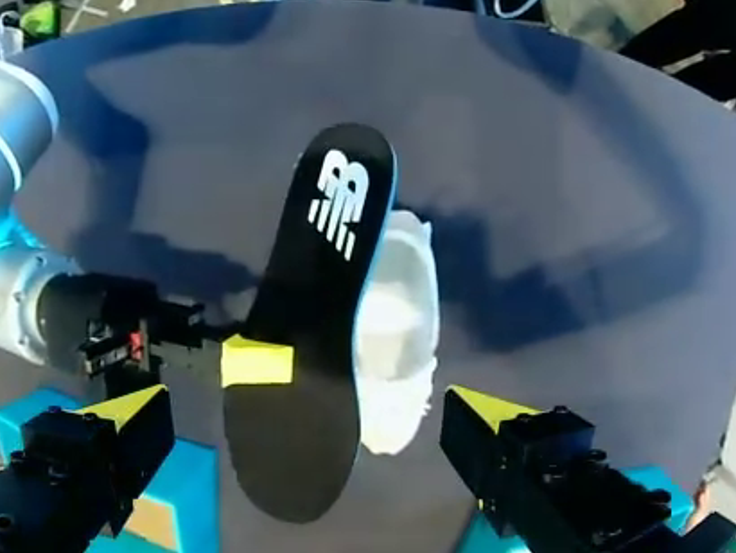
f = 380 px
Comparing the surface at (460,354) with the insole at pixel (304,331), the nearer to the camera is the insole at pixel (304,331).
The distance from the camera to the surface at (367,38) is 41.3 cm.
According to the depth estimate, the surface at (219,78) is 42.1 cm from the camera.
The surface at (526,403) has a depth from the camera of 47.0 cm.
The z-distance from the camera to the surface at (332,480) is 20.5 cm.
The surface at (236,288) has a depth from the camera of 45.6 cm.
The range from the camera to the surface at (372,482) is 48.8 cm.
